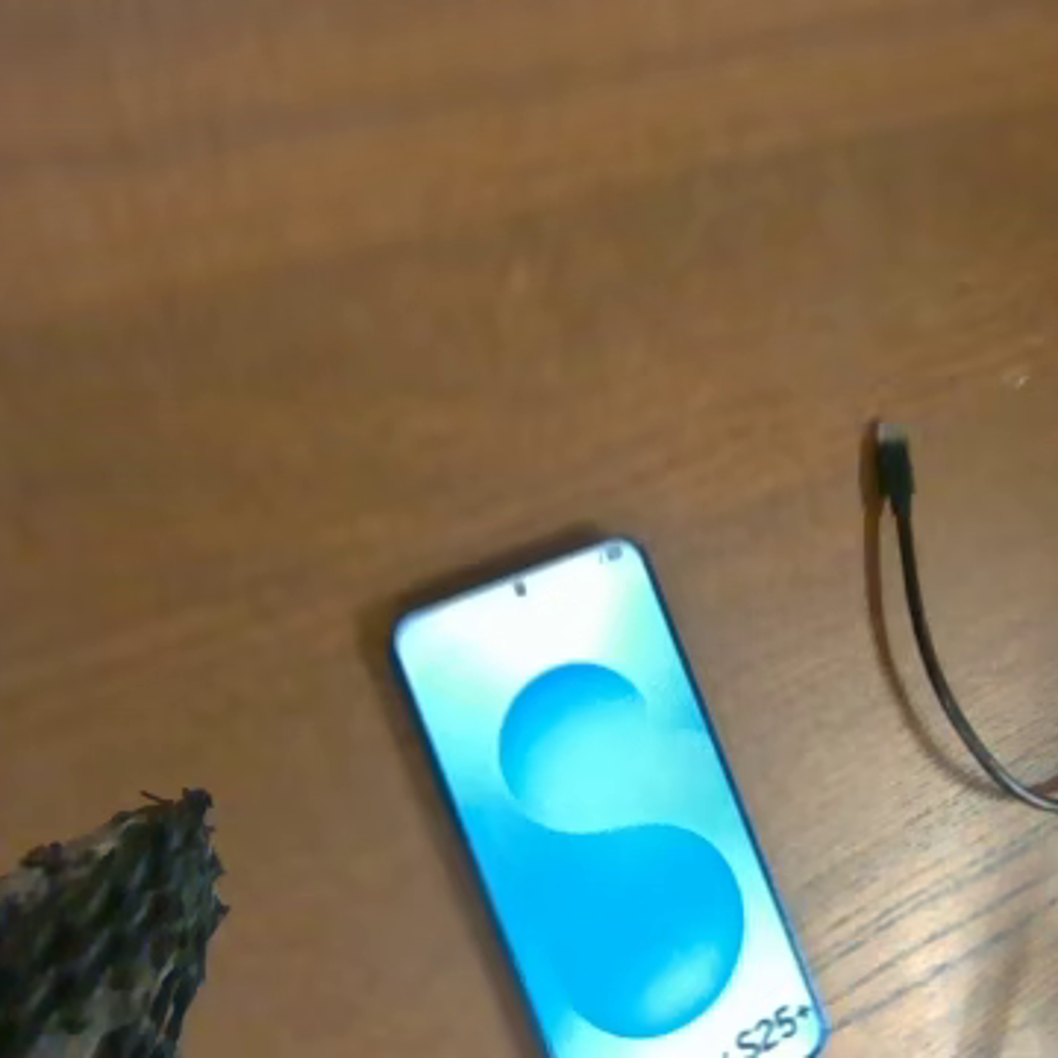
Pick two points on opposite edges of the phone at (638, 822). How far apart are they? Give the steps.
Physical size ≈ 7.3 cm
Opposite edges: (483, 883), (733, 786)
Size in the image = √((733 - 483)² + (883 - 786)²) = 268 px
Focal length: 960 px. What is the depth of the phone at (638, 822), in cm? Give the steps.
Depth = focal length · physical size / size in the image = 960 · 7.3 / 268 = 26.1 cm
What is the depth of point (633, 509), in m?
0.283
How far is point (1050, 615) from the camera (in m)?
0.334
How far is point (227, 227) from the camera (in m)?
0.253
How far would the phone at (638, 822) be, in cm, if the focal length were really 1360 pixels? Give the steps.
Depth = focal length · physical size / size in the image = 1360 · 7.3 / 268 = 37.0 cm
